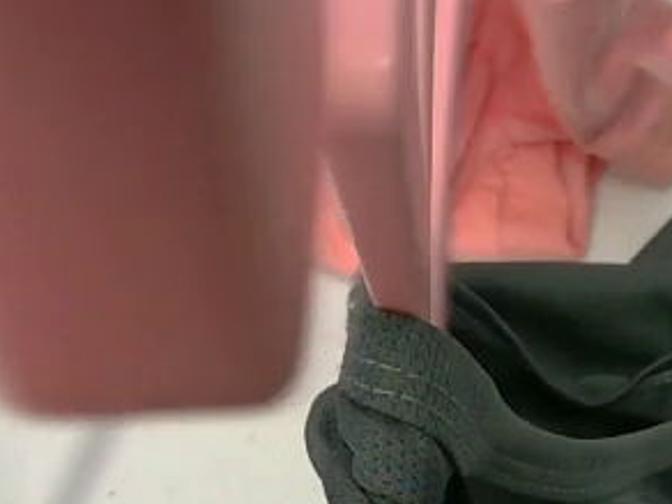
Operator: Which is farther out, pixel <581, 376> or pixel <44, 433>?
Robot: pixel <44, 433>
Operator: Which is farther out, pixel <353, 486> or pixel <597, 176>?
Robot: pixel <597, 176>
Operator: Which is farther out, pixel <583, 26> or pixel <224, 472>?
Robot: pixel <224, 472>
